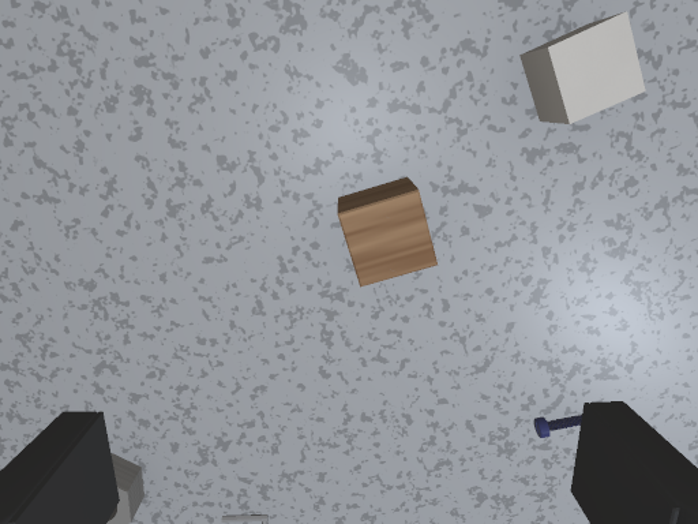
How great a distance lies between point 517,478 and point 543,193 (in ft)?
0.588

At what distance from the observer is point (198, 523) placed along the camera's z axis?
308 millimetres

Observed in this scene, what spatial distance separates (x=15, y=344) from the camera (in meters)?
0.267

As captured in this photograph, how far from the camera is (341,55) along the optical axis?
0.729ft

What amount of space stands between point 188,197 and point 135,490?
180 mm

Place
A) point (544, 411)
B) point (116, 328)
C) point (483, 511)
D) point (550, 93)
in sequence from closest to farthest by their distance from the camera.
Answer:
point (550, 93)
point (116, 328)
point (544, 411)
point (483, 511)

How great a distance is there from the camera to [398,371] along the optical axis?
27.5 cm

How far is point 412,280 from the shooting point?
10.14 inches

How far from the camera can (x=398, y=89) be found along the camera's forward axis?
0.746ft

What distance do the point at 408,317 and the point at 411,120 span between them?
104 mm

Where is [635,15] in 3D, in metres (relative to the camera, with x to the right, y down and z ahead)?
(0.131, -0.112, 0.219)

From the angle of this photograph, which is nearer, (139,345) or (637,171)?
(637,171)

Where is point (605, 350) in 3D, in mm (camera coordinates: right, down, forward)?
(146, 50, 272)

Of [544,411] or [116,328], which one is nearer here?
[116,328]

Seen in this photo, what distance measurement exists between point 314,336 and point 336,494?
11.1 centimetres

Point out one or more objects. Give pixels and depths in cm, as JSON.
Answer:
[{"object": "bolt", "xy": [555, 425], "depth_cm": 27.8}, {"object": "block", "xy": [386, 231], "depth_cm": 20.9}]

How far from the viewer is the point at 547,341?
0.886 ft

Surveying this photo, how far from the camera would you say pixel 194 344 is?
0.880 ft
